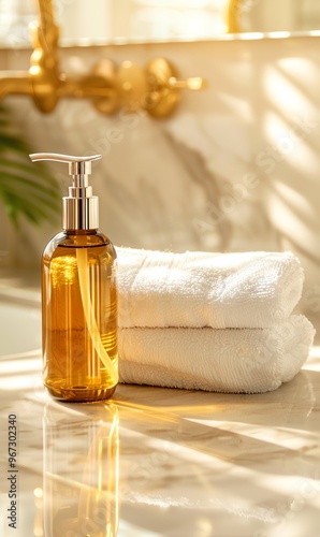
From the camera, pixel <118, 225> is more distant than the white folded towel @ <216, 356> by 542 millimeters.
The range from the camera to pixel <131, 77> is 1648 millimeters.
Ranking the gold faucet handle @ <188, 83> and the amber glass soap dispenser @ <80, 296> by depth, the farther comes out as the gold faucet handle.
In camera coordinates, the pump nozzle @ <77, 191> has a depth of 1125 millimeters.
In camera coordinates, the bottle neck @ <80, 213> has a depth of 1132 millimeters.
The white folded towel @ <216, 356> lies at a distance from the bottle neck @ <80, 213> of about 166 millimeters.
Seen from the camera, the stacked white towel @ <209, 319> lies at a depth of 1172 millimeters.
